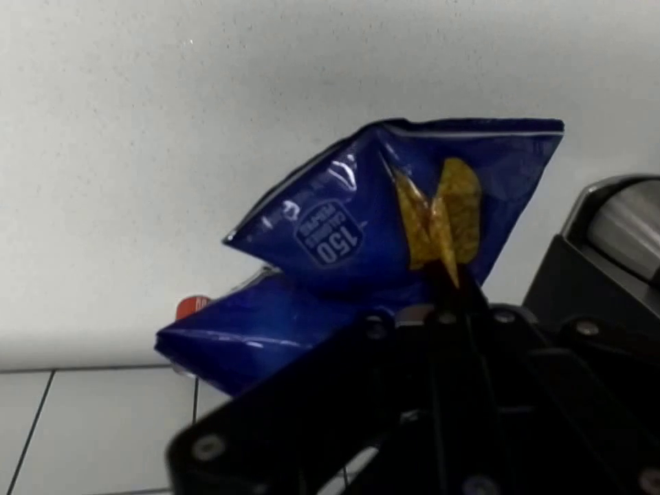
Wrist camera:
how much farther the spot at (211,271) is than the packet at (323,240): 21.9 inches
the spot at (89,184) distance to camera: 23.8 inches
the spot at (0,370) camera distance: 29.7 inches
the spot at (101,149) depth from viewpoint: 22.9 inches
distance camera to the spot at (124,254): 26.3 inches
